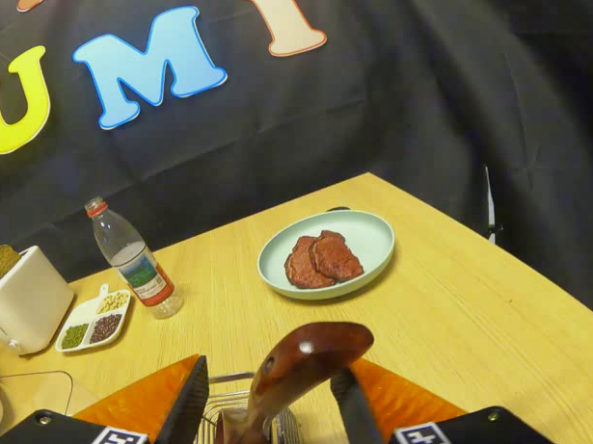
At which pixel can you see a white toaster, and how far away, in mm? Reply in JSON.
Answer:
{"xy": [23, 300], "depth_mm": 394}

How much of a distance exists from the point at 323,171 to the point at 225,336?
548 millimetres

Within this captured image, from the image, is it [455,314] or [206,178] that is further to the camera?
[206,178]

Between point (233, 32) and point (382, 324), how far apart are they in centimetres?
76.0

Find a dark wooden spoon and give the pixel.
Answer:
[293,372]

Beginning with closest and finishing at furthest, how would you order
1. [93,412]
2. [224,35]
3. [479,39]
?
[93,412] → [479,39] → [224,35]

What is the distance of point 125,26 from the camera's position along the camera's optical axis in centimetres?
54.6

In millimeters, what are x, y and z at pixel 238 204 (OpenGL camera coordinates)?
(-146, 50, -778)

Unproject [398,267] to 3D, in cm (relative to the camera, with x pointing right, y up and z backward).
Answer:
(13.0, -6.4, -37.5)

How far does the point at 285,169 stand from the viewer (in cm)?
76.4

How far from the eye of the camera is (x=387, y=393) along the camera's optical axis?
98 millimetres

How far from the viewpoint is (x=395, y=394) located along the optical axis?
0.097m

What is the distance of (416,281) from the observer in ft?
1.115

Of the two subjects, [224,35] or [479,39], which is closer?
[479,39]

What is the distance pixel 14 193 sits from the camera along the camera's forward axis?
612mm

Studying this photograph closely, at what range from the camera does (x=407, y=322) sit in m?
0.291

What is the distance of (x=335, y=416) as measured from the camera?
213 mm

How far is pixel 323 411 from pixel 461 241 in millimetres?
294

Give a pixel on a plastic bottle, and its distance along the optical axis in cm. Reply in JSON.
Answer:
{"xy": [134, 266], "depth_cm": 38.5}

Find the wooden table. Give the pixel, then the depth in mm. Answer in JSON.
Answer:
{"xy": [496, 328], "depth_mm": 237}

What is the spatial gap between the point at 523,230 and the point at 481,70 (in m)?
0.414
